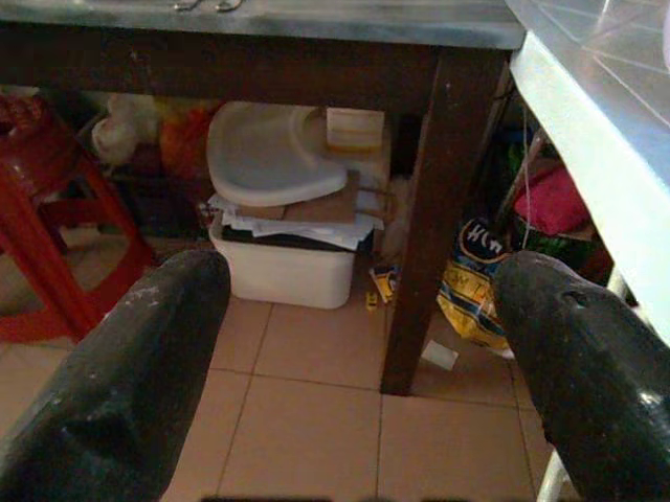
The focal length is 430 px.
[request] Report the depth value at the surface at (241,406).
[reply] 0.831 m
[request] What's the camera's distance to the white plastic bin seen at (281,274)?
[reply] 0.904 m
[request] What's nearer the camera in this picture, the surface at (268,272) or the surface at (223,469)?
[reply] the surface at (223,469)
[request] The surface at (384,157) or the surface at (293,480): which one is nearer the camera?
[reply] the surface at (293,480)
